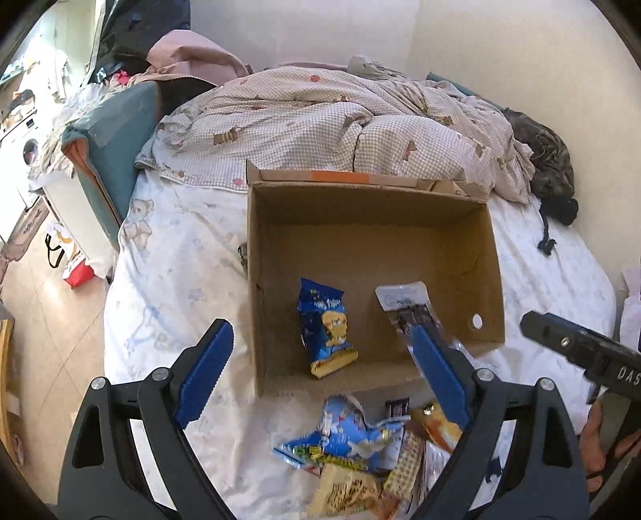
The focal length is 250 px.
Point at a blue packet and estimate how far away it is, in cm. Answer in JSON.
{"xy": [321, 309], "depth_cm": 24.5}
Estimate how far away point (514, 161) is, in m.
0.536
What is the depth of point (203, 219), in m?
0.395
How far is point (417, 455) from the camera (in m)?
0.179
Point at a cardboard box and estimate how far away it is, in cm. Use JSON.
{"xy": [355, 233], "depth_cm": 31.9}
